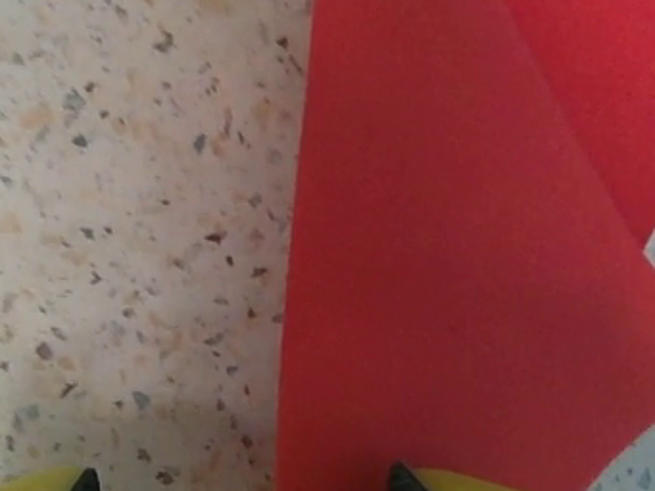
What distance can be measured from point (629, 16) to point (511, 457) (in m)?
0.083

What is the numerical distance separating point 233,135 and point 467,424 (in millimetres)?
62

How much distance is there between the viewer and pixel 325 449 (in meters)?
0.117

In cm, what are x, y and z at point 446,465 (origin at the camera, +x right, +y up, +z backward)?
(1.9, -3.6, -12.7)

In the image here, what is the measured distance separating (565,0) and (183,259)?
0.082 metres

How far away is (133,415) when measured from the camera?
0.373 feet

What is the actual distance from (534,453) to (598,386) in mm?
17

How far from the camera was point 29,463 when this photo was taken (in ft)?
0.353

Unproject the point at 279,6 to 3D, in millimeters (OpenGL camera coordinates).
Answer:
(-8, 41, -127)

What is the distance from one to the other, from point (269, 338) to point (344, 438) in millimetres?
20

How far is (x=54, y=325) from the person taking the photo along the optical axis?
0.110m

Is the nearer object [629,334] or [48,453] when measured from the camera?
[48,453]

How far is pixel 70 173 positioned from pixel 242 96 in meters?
0.031

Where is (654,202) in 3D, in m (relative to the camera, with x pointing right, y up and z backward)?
(0.062, 0.008, -0.152)

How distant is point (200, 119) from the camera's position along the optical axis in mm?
121

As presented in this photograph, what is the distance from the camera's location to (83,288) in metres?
0.112

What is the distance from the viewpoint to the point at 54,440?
0.109 m

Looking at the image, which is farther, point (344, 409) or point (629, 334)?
point (629, 334)

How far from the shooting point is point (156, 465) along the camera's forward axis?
115mm

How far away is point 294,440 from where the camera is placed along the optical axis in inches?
4.53

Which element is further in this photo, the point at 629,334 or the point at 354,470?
the point at 629,334
